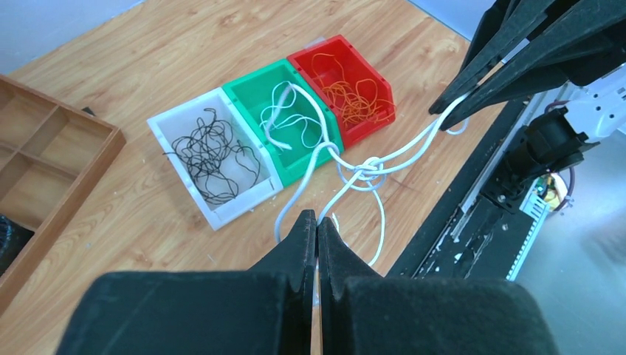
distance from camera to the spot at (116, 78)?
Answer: 0.567 metres
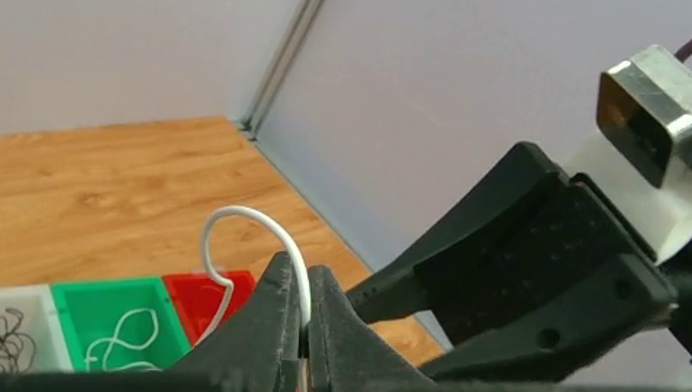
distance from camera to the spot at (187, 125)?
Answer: 1.083 metres
